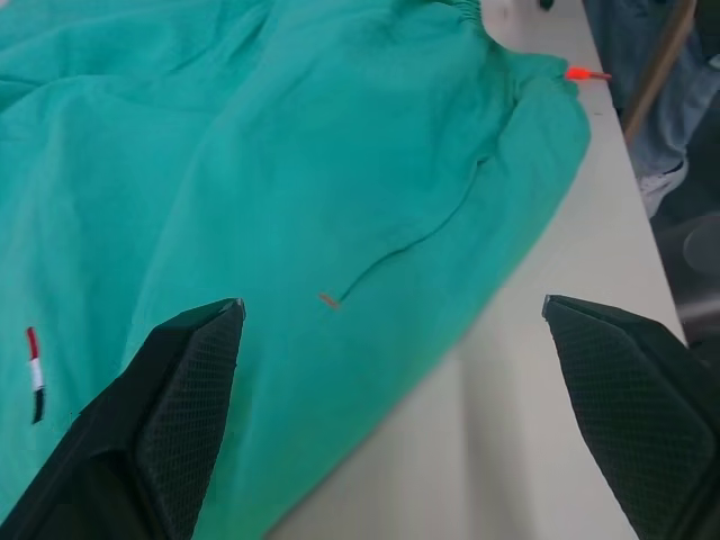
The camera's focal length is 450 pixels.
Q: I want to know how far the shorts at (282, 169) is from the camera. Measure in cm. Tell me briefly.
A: I'd say 18.2 centimeters.
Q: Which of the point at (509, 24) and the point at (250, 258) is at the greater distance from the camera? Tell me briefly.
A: The point at (509, 24) is further away.
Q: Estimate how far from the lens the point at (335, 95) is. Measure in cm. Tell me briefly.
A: I'd estimate 19.6 centimeters.
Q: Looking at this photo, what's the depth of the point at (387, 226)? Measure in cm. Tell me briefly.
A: Roughly 17.9 centimeters.
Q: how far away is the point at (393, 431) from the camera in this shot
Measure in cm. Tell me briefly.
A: That's 14.6 centimeters.
